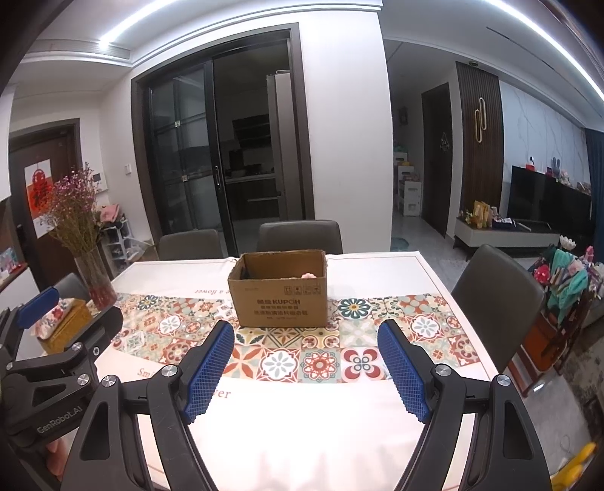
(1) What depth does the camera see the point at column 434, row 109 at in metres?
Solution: 2.40 metres
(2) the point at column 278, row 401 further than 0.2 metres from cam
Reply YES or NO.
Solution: YES
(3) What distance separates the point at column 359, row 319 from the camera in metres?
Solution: 0.59 metres
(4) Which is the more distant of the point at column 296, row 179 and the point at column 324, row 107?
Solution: the point at column 296, row 179
